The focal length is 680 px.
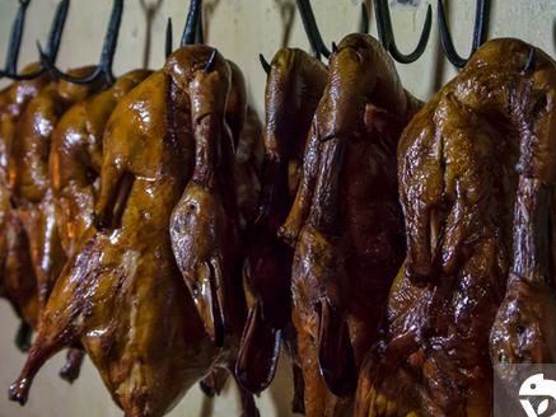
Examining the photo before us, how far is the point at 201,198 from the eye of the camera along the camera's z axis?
763 millimetres

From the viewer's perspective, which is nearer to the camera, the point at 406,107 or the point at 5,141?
the point at 406,107

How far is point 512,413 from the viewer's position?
0.60 metres

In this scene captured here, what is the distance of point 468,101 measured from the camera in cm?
64

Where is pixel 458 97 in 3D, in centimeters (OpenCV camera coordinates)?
(17, -11, 65)

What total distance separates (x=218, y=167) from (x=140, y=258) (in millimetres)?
156

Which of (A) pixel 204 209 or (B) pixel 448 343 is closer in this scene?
(B) pixel 448 343

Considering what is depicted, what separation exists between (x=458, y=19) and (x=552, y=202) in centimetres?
35

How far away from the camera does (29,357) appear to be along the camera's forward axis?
90 centimetres

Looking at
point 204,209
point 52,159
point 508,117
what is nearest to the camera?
point 508,117

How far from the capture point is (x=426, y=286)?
65 cm

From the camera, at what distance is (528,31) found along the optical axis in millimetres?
791

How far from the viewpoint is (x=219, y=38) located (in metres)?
1.17

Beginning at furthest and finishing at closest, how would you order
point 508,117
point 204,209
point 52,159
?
point 52,159 → point 204,209 → point 508,117

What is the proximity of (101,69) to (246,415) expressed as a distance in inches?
22.9

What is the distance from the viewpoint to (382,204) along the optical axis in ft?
2.38

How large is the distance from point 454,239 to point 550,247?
84 mm

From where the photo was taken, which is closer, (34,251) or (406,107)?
(406,107)

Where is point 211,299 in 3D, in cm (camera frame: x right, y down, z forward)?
(-7, 10, 74)

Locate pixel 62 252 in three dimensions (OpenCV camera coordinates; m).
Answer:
(-0.34, 0.07, 1.07)

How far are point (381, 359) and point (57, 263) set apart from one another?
60cm

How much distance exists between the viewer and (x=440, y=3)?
29.1 inches

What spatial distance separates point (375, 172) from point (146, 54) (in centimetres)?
70
